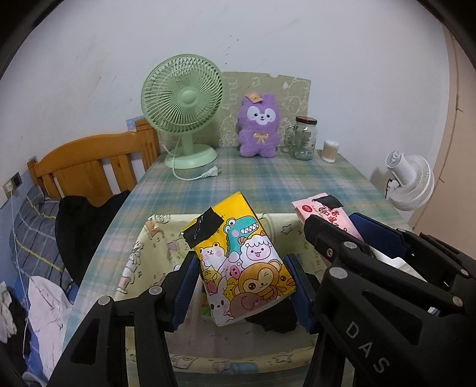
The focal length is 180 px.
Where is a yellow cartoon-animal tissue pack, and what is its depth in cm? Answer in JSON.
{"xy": [238, 262], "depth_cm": 9.9}
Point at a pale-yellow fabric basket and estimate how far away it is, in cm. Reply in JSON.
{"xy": [143, 253], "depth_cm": 16.4}
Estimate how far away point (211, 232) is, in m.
0.11
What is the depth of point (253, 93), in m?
0.53
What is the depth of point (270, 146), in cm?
55.2
